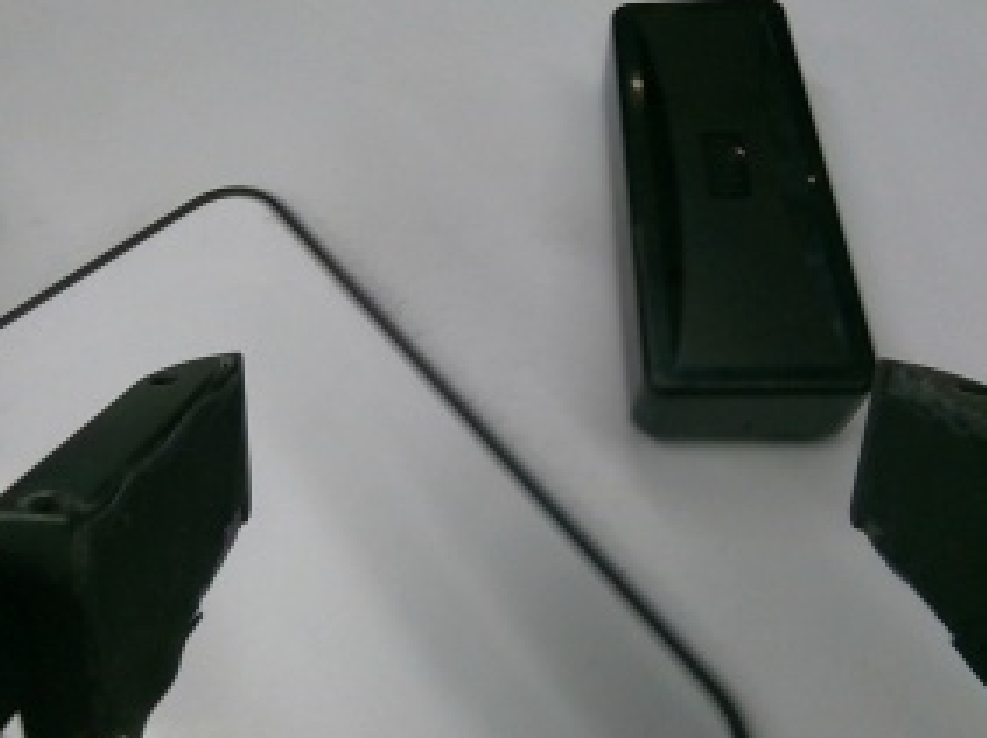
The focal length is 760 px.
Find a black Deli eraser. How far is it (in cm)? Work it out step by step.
Pixel: (750, 365)
Edge pixels: (631, 225), (834, 214)
Size in pixels = √((834 − 631)² + (225 − 214)²) = 203 px
True size ≈ 4.7 cm
Distance from the camera = focal length × true size / size in pixels = 760 × 4.7 / 203 = 17.6 cm
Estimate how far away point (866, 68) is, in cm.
23.4
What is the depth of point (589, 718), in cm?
15.0
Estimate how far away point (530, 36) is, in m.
0.254
